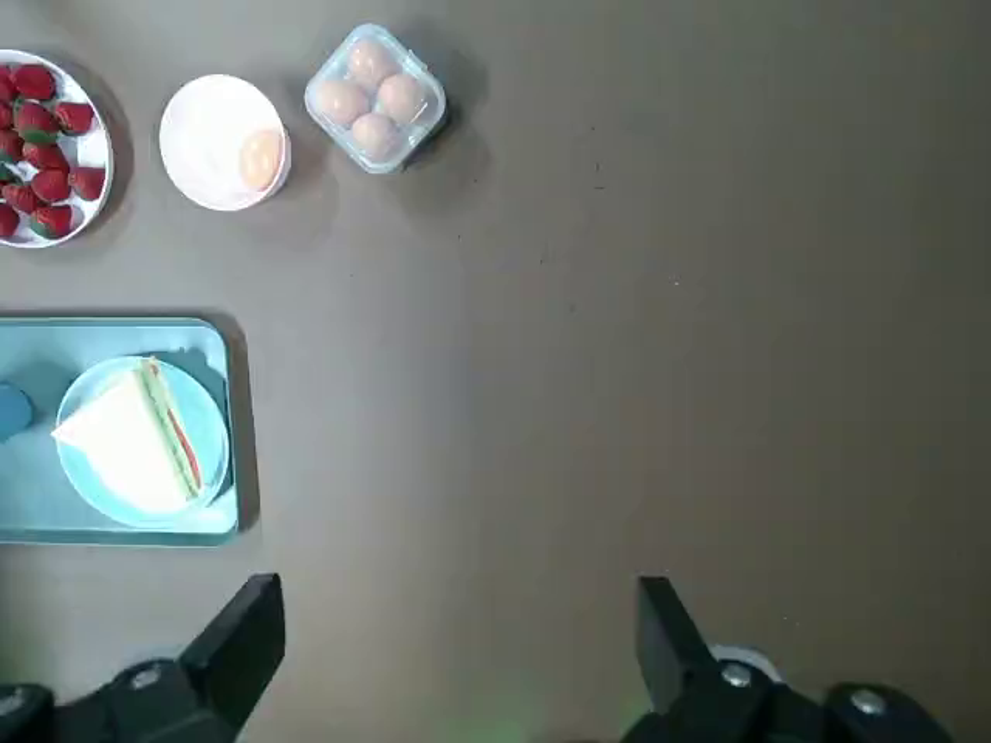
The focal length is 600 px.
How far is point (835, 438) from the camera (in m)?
0.601
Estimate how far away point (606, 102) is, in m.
0.558
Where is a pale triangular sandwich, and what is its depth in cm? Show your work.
Pixel: (129, 432)
Edge pixels: (101, 394), (191, 500)
Size in pixels = √((191 − 101)² + (500 − 394)²) = 139 px
Actual size ≈ 13.6 cm
Depth = focal length × actual size ÷ size in pixels = 600 × 13.6 ÷ 139 = 58.7 cm
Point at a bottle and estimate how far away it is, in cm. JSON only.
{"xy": [16, 406], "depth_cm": 61.5}
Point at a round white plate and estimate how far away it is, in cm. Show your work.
Pixel: (214, 112)
Edge pixels: (165, 164), (280, 121)
Size in pixels = √((280 − 165)² + (164 − 121)²) = 123 px
Actual size ≈ 11.7 cm
Depth = focal length × actual size ÷ size in pixels = 600 × 11.7 ÷ 123 = 57.1 cm
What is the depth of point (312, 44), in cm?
56.3
